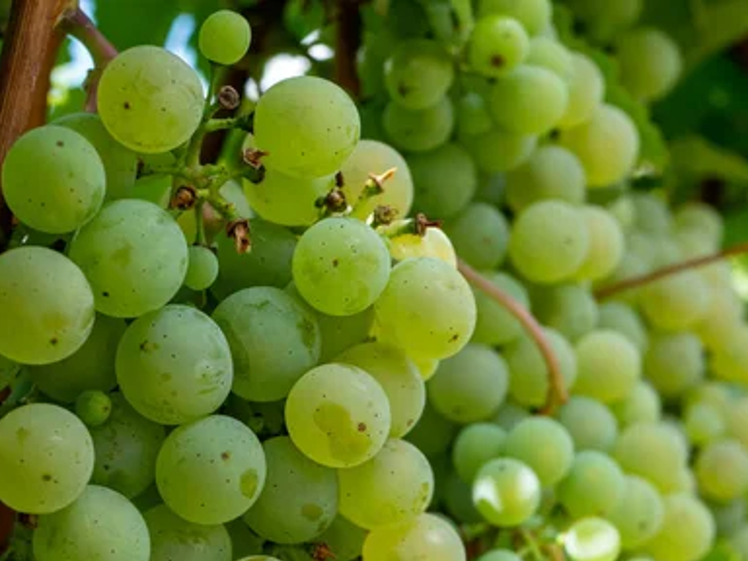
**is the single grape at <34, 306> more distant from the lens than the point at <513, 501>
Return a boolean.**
false

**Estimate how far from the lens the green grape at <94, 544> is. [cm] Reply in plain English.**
23.6 cm.

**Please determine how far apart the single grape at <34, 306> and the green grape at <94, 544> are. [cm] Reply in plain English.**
Best guess: 2.9 cm.

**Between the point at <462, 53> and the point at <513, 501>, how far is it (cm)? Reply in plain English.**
It's about 7.5 cm.

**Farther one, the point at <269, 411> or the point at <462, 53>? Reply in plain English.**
The point at <462, 53>, by depth.

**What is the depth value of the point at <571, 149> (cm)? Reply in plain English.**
Close to 34.7 cm.

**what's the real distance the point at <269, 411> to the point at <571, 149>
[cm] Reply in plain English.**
The distance is about 11.2 cm.

